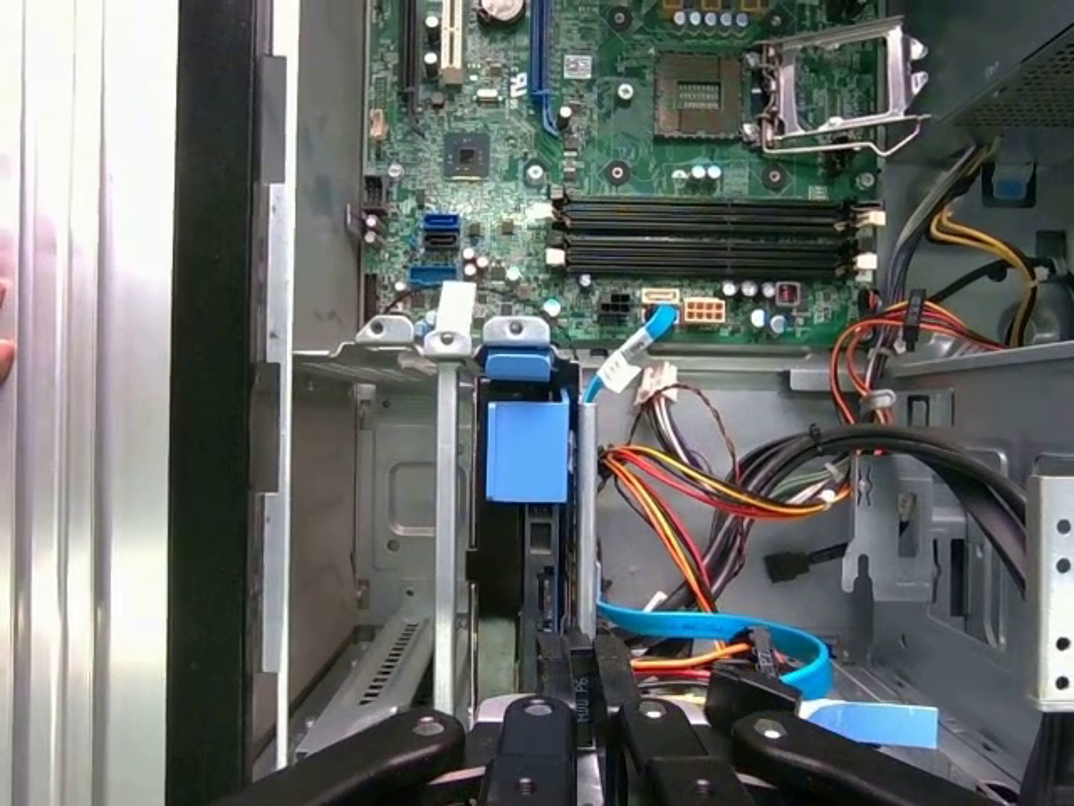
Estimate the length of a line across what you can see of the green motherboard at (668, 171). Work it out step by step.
Actual span ≈ 24.5 cm
Edge pixels: (365, 169), (877, 173)
Span in pixels = √((877 - 365)² + (173 - 169)²) = 512 px
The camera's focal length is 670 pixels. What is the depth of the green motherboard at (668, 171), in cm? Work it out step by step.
Distance = focal length × actual span / span in pixels = 670 × 24.5 / 512 = 32.1 cm
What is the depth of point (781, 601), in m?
0.330
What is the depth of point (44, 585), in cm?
33.1
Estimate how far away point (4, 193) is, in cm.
33.2
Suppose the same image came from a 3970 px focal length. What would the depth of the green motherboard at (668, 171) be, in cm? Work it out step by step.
Distance = focal length × actual span / span in pixels = 3970 × 24.5 / 512 = 190.0 cm
